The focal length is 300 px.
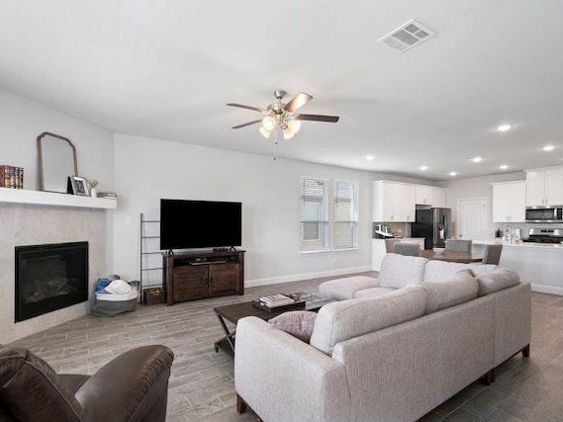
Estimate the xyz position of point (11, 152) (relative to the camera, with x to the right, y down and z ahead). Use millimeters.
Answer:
(-2829, -612, 3202)

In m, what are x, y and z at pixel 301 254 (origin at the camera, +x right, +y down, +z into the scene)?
(0.42, 0.92, 6.43)

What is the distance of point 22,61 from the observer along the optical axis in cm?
256

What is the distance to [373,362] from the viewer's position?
1.54 metres

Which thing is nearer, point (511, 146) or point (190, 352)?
point (190, 352)

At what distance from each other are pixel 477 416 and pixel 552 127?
13.0 feet

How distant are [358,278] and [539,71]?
2.84 metres

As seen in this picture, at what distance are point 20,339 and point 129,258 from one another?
5.20 ft

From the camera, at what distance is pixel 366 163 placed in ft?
21.8

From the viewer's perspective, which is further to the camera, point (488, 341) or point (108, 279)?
point (108, 279)

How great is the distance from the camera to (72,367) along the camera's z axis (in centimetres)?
263

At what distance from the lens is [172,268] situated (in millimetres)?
4493

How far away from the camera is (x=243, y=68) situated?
258cm

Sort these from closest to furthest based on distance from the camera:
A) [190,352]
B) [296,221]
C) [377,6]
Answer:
[377,6] → [190,352] → [296,221]

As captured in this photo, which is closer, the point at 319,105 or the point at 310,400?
the point at 310,400

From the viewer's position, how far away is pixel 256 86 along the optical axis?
2.91m

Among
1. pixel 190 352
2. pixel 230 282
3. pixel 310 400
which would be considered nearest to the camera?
pixel 310 400

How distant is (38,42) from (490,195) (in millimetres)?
9452

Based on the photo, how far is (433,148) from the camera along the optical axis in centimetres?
528

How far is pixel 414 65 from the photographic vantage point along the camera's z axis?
2504mm

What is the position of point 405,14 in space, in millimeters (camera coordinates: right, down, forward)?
(774, -1232, 1899)

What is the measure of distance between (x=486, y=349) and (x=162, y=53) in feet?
11.0

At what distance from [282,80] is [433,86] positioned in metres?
1.44
